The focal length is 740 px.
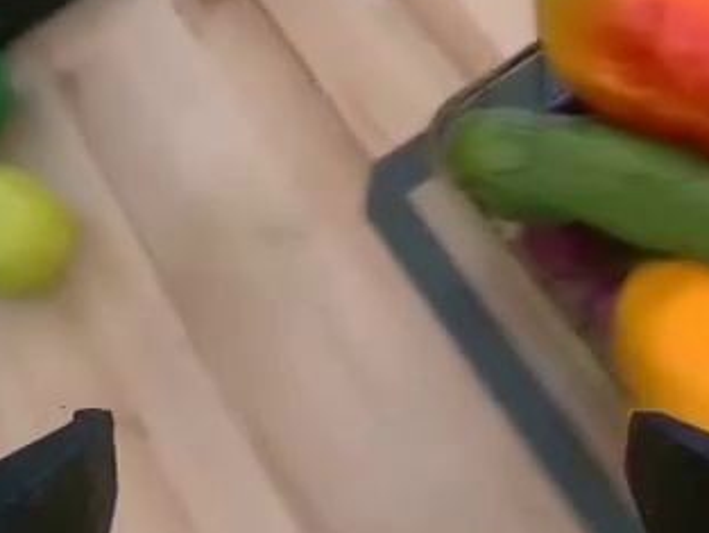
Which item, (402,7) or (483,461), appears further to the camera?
(402,7)

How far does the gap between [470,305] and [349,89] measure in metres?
0.145

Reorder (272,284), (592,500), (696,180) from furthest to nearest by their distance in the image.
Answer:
(272,284) > (592,500) > (696,180)

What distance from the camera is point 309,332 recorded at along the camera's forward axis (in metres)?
0.394

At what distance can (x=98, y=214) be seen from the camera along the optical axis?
1.434 ft

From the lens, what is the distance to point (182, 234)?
1.391 ft

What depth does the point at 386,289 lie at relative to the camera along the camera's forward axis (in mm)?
395

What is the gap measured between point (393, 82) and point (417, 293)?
0.126m

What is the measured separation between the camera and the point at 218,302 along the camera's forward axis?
40.8 cm

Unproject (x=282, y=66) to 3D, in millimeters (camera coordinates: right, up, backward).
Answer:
(-44, 118, -445)

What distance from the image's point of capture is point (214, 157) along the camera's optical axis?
43.5 centimetres

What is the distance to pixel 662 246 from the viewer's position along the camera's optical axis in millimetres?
255

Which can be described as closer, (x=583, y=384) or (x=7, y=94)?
(x=583, y=384)

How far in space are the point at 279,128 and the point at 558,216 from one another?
0.209 m

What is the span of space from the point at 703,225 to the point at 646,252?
1.34 inches

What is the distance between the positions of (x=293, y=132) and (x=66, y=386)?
0.196m

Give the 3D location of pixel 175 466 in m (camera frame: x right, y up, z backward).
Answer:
(-0.097, -0.107, -0.384)

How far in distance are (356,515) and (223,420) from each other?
0.087m

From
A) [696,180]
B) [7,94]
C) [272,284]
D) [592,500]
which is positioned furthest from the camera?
[7,94]

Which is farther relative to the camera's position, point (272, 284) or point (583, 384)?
point (272, 284)

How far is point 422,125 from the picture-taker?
1.374ft

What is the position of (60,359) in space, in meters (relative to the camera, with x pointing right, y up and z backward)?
(-0.171, -0.054, -0.414)

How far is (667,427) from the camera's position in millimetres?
100
